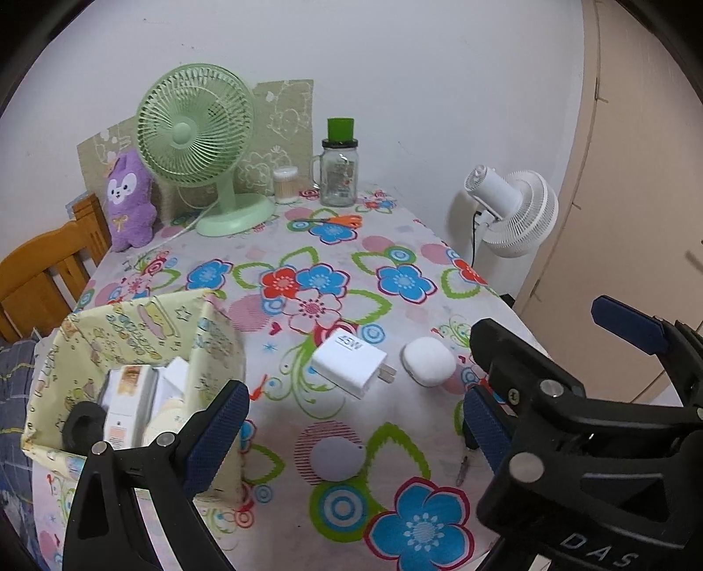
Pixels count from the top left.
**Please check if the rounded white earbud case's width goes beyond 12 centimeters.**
No.

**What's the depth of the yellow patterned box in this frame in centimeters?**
16.8 centimeters.

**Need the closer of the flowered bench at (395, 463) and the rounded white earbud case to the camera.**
The flowered bench.

